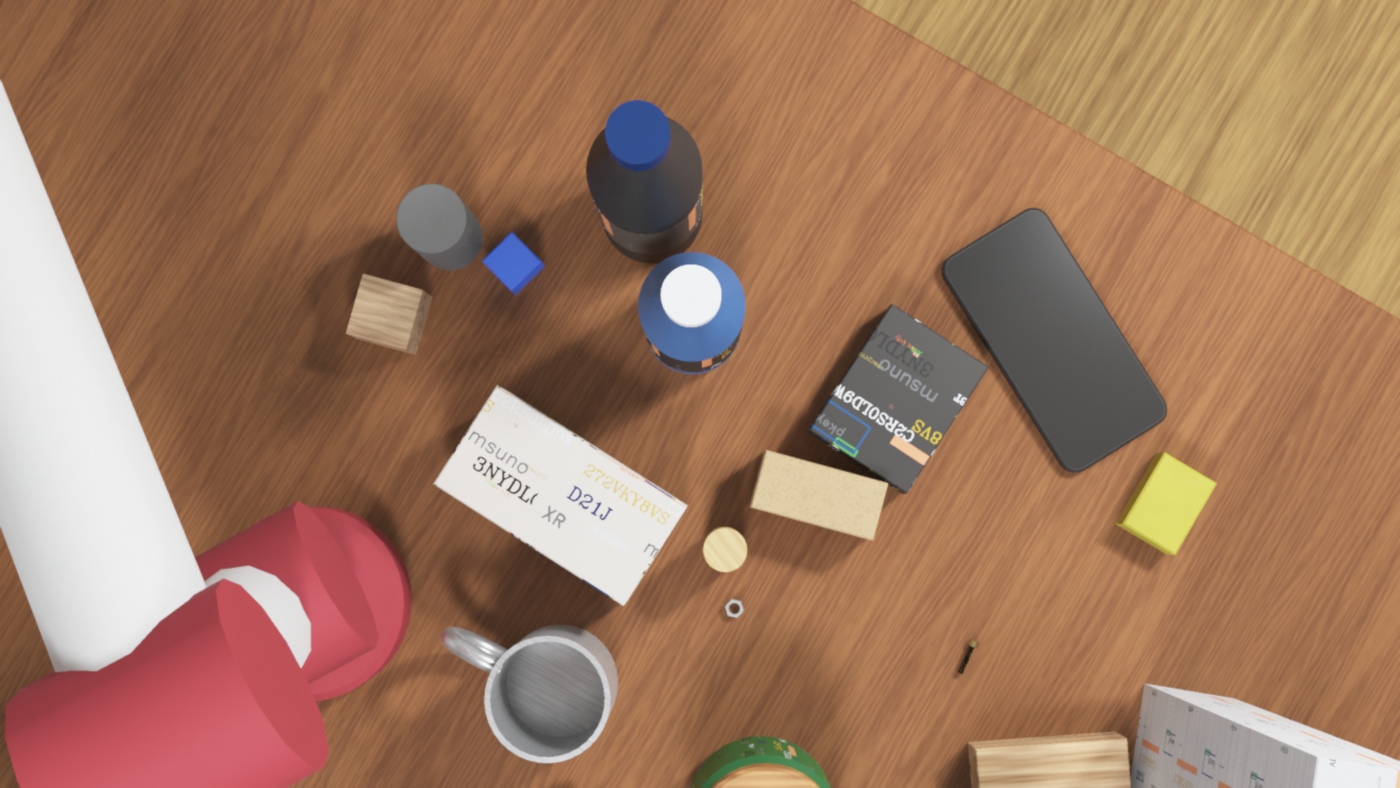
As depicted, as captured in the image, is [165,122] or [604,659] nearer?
[604,659]

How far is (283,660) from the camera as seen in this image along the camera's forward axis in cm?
70.9

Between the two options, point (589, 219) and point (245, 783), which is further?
point (589, 219)

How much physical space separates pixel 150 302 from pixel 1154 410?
59.4 cm

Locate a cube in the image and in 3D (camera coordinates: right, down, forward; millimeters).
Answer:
(389,314), at (-177, -45, 997)

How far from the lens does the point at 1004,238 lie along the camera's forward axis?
1.03 meters

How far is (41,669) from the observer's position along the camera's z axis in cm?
102.1

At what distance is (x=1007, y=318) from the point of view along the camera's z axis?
3.358 feet

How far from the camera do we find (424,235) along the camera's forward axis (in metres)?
0.96

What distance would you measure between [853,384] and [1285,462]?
261 mm

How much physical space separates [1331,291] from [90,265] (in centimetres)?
73.5

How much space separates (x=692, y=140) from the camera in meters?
0.90

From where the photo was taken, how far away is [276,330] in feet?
3.39

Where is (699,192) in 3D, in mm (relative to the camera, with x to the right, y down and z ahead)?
(0, -105, 911)

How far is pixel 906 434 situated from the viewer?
1000 mm

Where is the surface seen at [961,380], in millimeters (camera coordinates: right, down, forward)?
(150, -8, 1002)

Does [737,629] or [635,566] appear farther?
[737,629]

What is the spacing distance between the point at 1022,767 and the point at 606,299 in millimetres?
360

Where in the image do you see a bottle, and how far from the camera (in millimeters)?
[646,183], 851 millimeters
